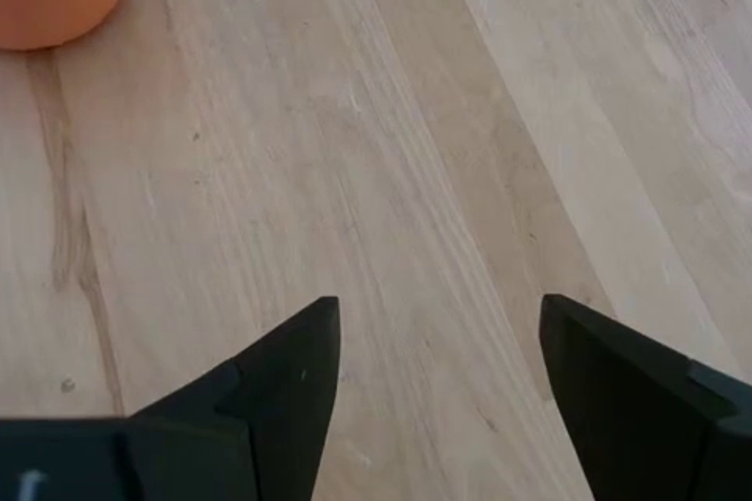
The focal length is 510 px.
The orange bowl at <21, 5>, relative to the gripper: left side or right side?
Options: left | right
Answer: left
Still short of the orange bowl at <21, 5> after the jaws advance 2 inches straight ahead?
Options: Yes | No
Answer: Yes
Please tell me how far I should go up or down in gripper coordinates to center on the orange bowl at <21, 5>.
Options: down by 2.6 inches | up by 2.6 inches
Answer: up by 2.6 inches
